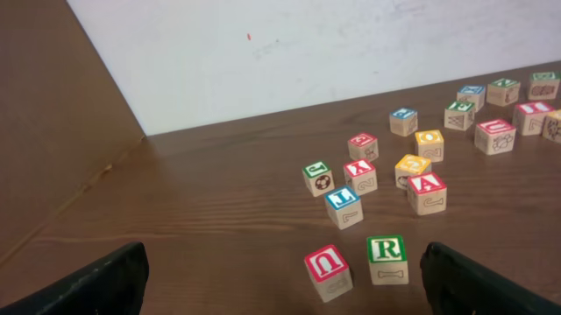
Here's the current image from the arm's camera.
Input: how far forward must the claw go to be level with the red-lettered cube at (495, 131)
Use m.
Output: About 0.24m, forward only.
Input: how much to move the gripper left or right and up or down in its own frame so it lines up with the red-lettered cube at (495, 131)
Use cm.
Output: It's 25cm to the right and 5cm down in the gripper's frame.
